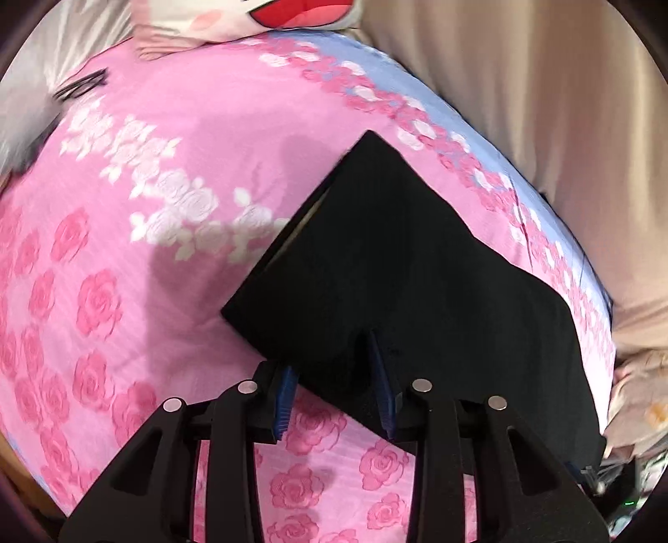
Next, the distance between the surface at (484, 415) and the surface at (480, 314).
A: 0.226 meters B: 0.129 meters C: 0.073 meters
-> B
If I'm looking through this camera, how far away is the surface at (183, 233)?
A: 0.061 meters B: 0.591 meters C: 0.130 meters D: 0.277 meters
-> C
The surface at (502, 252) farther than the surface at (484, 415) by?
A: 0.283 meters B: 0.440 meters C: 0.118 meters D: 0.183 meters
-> D
